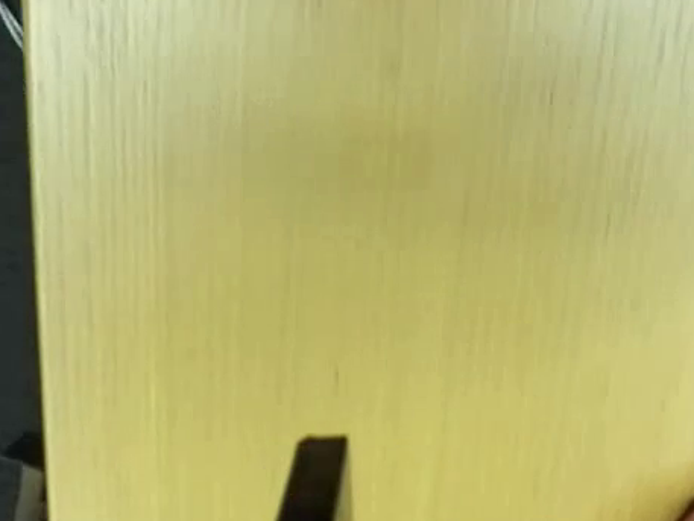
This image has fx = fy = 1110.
[INFO] viewer distance to point (193, 303): 0.461 metres
[INFO] Distance (point (466, 132), point (193, 303)): 0.130 metres
[INFO] camera range to point (178, 336): 0.464 metres
[INFO] point (178, 336) to point (460, 41) straight line: 0.164 metres
[INFO] viewer distance to point (466, 132): 0.440 metres
[INFO] point (460, 41) observed depth: 0.431 metres
